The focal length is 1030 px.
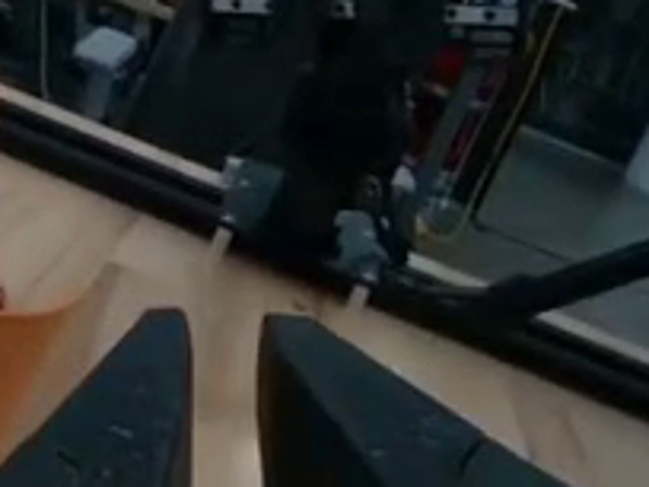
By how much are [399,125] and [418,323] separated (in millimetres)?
153

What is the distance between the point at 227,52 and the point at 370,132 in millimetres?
163

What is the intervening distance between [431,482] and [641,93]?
5194 millimetres

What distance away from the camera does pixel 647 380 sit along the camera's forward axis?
2.774ft

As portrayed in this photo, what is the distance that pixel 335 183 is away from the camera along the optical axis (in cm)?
76.4

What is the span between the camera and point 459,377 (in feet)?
2.40

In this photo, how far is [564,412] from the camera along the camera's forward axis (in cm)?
75.9

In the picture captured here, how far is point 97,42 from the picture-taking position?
2.70 m

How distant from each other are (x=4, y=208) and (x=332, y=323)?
0.24 m

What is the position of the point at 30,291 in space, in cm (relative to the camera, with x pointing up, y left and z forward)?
(-2.7, 16.4, 55.8)

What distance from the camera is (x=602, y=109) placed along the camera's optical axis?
504.4cm

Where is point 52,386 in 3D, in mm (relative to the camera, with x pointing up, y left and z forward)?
(-68, 129, 477)

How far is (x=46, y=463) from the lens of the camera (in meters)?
0.07

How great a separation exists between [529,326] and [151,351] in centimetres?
76.2

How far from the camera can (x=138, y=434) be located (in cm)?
7.4

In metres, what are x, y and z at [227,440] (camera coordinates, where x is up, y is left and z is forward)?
(-0.096, 0.049, 0.508)

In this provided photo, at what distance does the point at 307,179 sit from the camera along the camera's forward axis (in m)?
0.76
